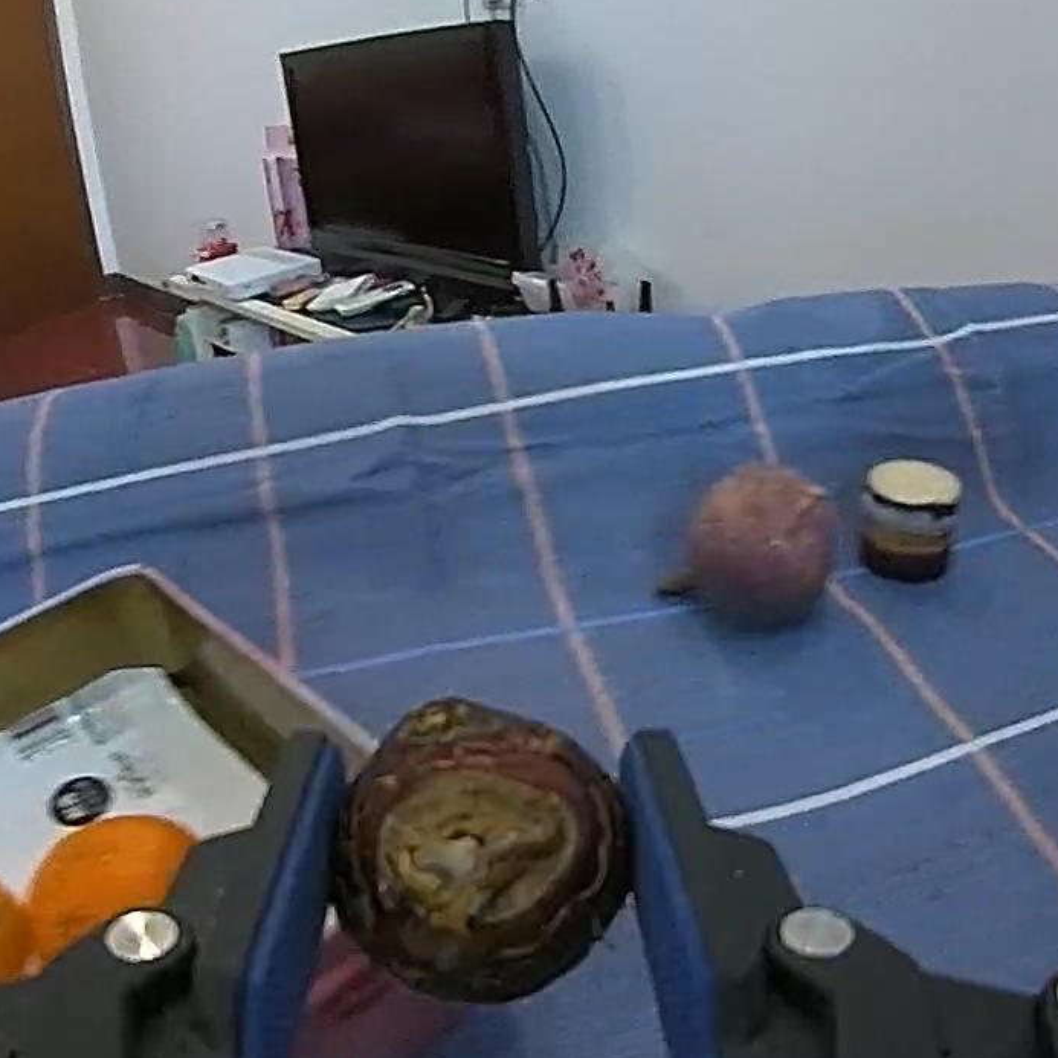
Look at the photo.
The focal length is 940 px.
Estimate the purple round fruit at column 762, row 544's real width, not how big it looks in the image.
A) 5 cm
B) 9 cm
C) 2 cm
Answer: A
how far the metal tin at column 141, row 616 from the small dark jar at column 907, row 519
A) 24 cm
B) 38 cm
C) 15 cm
D) 10 cm
Answer: A
